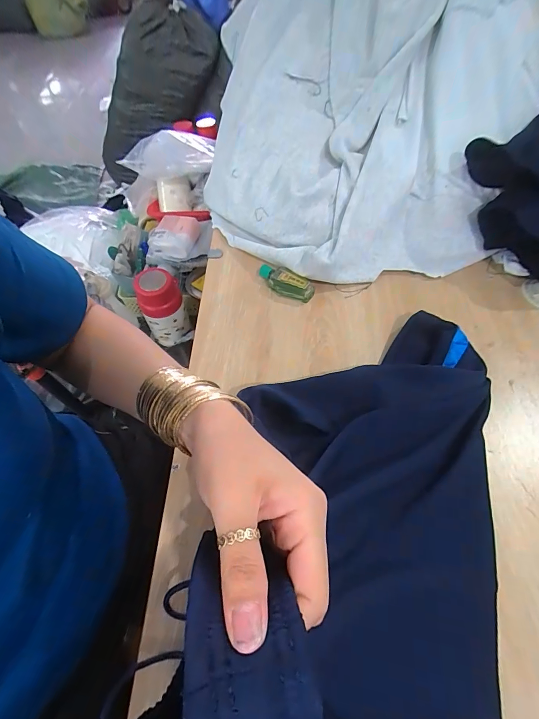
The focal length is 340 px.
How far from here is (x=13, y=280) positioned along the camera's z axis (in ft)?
0.758

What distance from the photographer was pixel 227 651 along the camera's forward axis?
5.09 inches

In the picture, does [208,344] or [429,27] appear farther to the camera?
[429,27]

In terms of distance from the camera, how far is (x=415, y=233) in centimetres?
52.6

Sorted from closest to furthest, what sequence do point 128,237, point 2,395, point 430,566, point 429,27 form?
point 2,395
point 430,566
point 429,27
point 128,237

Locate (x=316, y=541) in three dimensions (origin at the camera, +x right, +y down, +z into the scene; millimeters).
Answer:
(22, 83, 155)

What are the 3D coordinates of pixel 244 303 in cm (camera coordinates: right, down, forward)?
(-3.6, -8.2, 50.3)

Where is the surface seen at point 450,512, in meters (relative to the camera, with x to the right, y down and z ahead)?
(0.163, 0.137, 0.306)

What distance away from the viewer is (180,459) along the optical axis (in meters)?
0.369

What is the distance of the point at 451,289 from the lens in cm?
49.2

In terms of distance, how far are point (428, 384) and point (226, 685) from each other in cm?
32.4

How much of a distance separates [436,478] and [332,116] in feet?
1.982

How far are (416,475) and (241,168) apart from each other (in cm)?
54.1

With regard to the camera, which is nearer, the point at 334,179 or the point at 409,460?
the point at 409,460

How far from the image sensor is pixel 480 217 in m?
0.499

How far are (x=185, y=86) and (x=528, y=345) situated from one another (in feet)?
7.079

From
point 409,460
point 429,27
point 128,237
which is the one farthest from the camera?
point 128,237

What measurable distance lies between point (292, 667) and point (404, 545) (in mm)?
187

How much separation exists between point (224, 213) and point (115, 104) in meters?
1.890

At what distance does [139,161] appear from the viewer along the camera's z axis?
0.925 m

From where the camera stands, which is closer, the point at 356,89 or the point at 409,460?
the point at 409,460

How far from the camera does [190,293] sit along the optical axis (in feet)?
2.899

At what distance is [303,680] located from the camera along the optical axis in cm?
12.4
